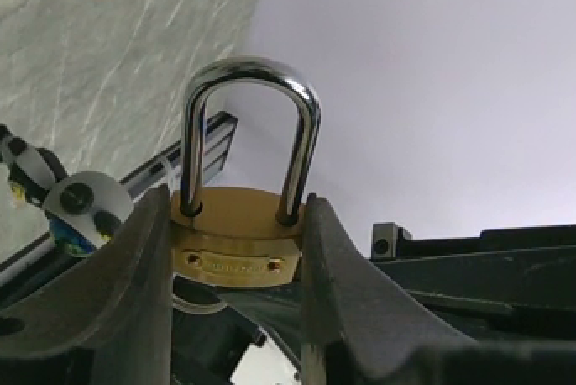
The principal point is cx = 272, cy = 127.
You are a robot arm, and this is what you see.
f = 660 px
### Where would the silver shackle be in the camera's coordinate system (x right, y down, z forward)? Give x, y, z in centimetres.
(-0.7, -1.0, 11.9)

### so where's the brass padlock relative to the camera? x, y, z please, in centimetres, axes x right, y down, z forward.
(-0.8, 2.3, 13.6)

